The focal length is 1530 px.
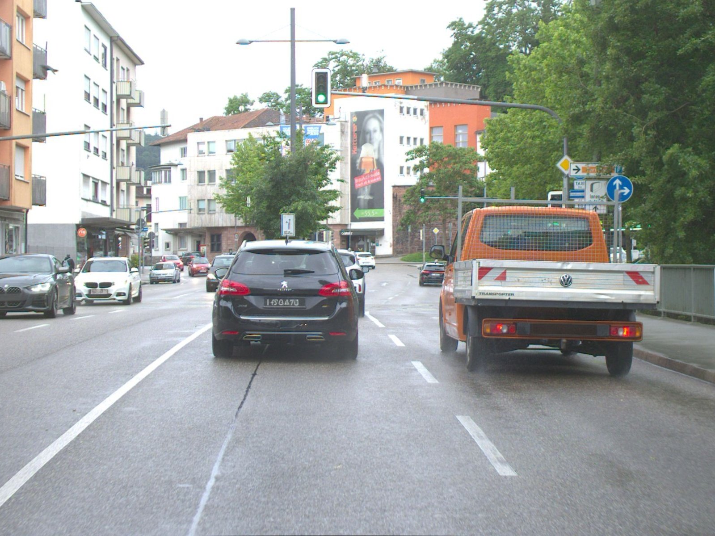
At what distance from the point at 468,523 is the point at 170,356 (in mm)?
10167

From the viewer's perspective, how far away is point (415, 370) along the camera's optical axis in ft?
53.8

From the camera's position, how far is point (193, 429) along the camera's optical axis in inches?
449

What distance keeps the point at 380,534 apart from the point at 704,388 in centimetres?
798

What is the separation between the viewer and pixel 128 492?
874 cm

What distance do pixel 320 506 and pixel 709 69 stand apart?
32.1 metres

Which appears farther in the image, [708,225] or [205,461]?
[708,225]

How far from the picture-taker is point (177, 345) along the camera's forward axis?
63.2ft

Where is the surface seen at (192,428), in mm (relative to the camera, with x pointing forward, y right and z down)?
(11383, -1227, 1188)

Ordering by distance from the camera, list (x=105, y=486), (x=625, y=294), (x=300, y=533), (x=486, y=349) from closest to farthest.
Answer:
(x=300, y=533)
(x=105, y=486)
(x=625, y=294)
(x=486, y=349)

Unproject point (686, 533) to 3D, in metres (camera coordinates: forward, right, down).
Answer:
(7.95, 1.70, 1.36)

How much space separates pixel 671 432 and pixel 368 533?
470 centimetres

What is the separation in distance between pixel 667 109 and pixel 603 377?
74.2 feet

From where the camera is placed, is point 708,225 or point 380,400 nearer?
point 380,400

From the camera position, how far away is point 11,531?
25.3ft

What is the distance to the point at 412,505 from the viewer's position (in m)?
8.53

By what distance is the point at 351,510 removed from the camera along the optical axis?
8.34m

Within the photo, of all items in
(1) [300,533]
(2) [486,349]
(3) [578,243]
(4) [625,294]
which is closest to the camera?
(1) [300,533]

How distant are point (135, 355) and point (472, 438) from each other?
7287 mm

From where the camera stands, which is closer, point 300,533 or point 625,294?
point 300,533

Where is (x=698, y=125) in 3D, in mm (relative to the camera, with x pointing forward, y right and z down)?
(39397, 8727, -3630)

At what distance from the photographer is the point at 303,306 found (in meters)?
17.4

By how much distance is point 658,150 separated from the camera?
38.0 m
